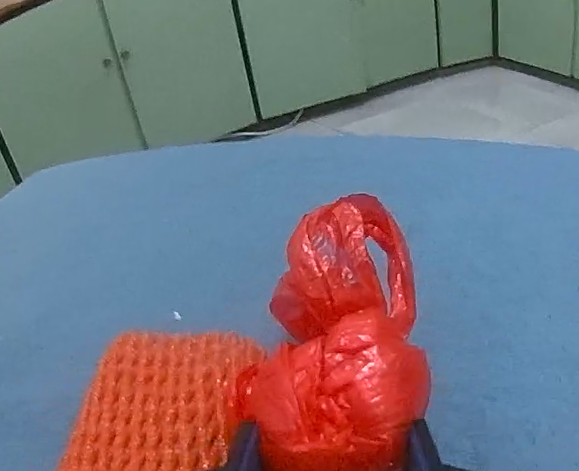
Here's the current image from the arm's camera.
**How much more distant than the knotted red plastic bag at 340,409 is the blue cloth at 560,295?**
around 2.4 in

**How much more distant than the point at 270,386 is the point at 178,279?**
around 4.5 in

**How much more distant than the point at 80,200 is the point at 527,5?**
around 57.6 in

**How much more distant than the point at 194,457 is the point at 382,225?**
around 1.1 in

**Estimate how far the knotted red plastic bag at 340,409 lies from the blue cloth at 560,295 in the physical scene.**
around 4.7 in

